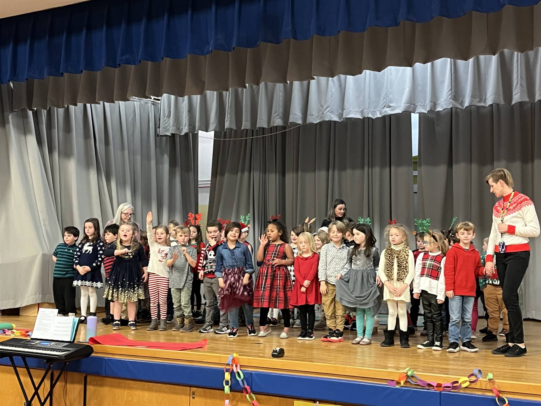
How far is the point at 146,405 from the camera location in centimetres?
418

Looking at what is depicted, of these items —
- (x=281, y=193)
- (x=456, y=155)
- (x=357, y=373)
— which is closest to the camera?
(x=357, y=373)

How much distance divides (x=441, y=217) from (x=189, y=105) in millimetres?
4230

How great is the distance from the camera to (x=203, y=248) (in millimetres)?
5910

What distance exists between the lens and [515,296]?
13.8ft

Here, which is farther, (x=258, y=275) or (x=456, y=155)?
(x=456, y=155)

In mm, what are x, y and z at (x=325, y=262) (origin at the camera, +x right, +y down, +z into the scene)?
(530, 573, 5180)

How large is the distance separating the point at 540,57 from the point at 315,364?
470 centimetres

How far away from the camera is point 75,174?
7867 mm

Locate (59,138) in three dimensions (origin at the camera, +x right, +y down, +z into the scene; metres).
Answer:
(-3.04, -0.93, 7.81)

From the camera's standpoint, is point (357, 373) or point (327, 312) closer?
point (357, 373)

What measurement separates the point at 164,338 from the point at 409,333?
2464 mm

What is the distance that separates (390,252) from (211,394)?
198cm

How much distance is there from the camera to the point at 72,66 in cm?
571

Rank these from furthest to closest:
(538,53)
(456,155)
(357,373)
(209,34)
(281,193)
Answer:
(281,193) > (456,155) > (538,53) > (209,34) > (357,373)

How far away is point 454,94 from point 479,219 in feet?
5.80

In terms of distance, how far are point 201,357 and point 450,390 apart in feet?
5.86

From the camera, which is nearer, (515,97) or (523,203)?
(523,203)

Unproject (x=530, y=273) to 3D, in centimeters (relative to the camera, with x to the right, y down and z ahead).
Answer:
(339, 92, 706)

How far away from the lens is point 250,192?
9.18m

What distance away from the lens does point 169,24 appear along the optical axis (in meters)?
5.21

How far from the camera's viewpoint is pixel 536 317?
6.96 m

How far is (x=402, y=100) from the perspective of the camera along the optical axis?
712cm
